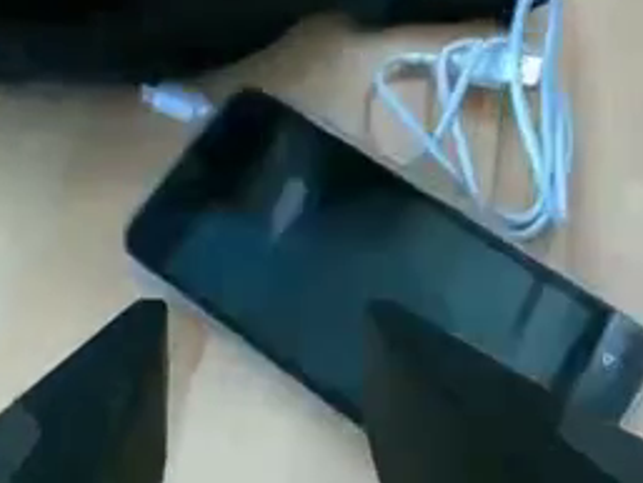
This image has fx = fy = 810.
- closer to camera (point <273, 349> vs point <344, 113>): point <273, 349>
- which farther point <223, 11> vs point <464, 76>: point <464, 76>
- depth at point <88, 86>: 28.8 centimetres
